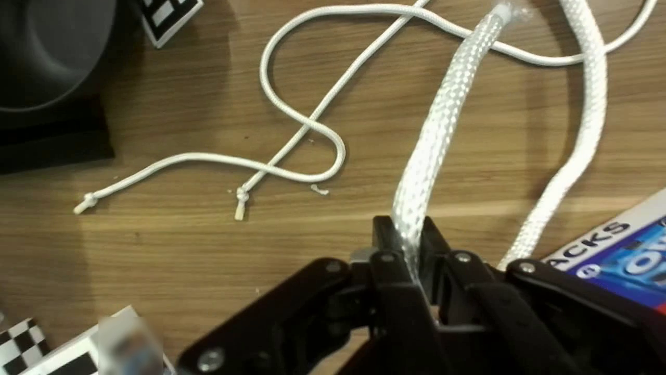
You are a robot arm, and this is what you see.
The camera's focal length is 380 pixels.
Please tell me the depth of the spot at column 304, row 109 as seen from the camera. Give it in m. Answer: 0.331 meters
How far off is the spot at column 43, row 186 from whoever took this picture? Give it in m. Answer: 0.364 meters
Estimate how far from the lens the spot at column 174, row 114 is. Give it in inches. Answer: 13.5 inches
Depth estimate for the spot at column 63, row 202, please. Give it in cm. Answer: 36.5 centimeters
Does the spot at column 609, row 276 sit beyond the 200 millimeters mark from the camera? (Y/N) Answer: Y
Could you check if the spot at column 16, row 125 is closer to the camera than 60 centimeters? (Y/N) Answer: Y
